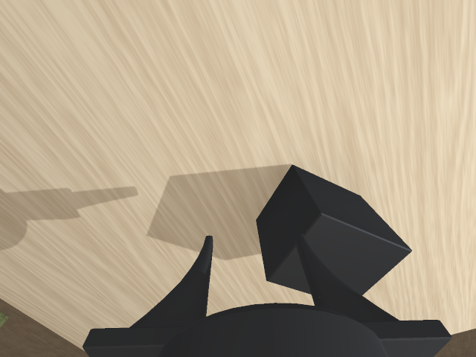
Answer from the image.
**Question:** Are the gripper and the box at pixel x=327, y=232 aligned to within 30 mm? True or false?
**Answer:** False.

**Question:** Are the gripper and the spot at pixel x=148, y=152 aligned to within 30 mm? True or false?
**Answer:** False.

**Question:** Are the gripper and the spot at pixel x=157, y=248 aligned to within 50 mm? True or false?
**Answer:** False.

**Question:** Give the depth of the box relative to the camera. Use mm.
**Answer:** Roughly 132 mm.

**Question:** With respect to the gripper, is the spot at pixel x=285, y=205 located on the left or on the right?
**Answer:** Right.

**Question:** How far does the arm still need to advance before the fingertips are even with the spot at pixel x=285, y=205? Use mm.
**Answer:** Roughly 44 mm.

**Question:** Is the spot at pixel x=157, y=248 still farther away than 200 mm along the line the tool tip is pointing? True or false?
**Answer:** False.

